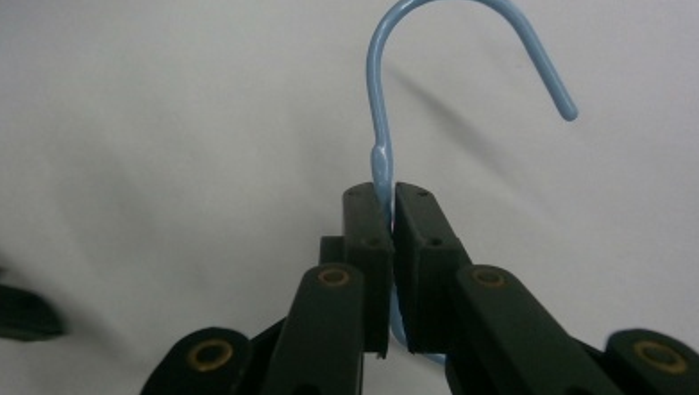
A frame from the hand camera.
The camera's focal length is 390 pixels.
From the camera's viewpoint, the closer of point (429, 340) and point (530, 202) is point (429, 340).
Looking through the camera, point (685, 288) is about five inches away.
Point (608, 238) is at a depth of five inches.
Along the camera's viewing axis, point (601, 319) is five inches out.
